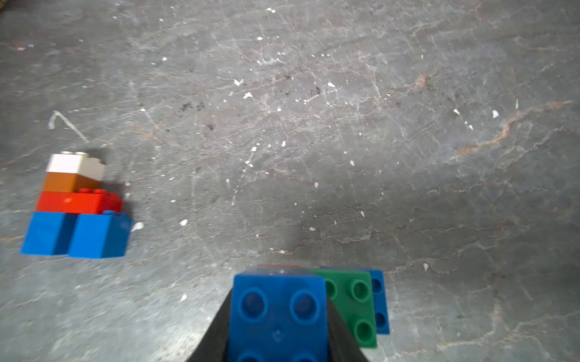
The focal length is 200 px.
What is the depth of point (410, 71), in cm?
27.5
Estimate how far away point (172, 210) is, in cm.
23.2
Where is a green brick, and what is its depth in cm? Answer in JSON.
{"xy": [349, 287], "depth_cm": 10.6}
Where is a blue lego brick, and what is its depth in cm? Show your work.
Pixel: (278, 329)
Edge pixels: (230, 314), (326, 314)
Span in the image = 326 − 230 = 96 px
Physical span ≈ 3.2 cm
Depth = focal length × physical span ÷ span in the image = 200 × 3.2 ÷ 96 = 6.7 cm
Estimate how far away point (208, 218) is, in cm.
23.0
